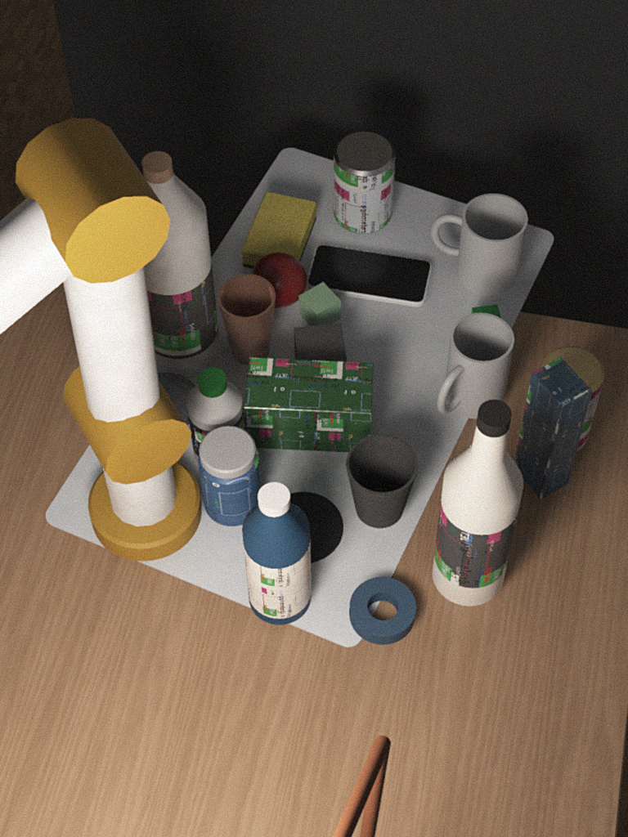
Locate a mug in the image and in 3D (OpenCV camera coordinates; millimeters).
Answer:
(473, 374), at (173, -48, 1575)

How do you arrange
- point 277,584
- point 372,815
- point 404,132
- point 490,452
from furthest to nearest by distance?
1. point 404,132
2. point 277,584
3. point 490,452
4. point 372,815

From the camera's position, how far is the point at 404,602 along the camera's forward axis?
1.492 meters

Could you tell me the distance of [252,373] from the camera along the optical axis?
1582 millimetres

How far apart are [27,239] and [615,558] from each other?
736 millimetres

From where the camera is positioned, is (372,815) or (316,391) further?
(316,391)

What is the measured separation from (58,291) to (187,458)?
296 mm

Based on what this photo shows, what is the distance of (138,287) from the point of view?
48.62 inches

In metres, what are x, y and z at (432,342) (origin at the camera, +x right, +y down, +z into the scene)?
(0.139, -0.089, 1.704)

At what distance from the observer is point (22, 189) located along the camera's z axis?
3.844 feet

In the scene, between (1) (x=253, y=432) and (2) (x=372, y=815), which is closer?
(2) (x=372, y=815)

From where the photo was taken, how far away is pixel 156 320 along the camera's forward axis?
62.64 inches

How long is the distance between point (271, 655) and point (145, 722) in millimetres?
144

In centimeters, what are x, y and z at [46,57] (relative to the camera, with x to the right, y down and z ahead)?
(-54.2, -73.0, 292.4)

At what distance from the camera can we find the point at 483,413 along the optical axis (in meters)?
1.285

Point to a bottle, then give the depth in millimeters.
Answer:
(181,278), 1531 millimeters

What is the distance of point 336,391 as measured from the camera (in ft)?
5.144

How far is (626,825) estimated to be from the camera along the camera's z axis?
2.026 meters

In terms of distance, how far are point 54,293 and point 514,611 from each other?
2.230 ft
